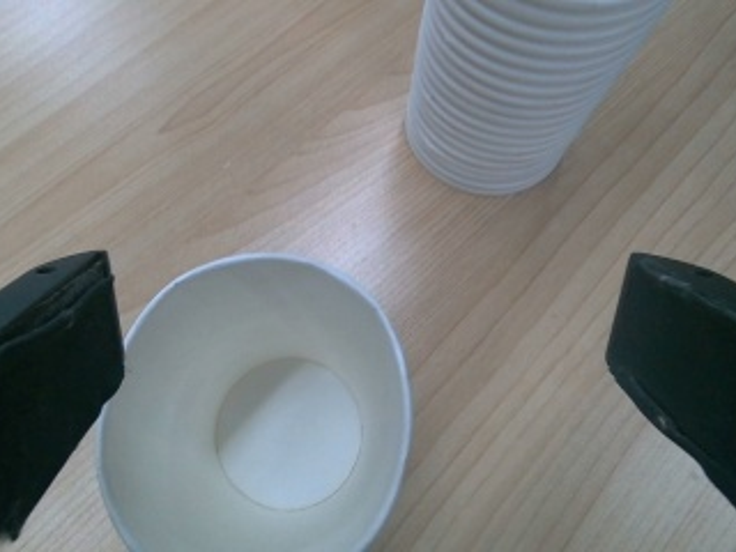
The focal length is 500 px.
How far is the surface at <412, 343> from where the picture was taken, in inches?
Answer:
7.7
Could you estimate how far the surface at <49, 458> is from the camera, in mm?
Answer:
68
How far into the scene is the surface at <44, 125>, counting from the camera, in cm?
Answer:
22.7
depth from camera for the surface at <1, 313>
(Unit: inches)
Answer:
2.5
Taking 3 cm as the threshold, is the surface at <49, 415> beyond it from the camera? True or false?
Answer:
true
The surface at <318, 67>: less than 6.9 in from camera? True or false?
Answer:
false
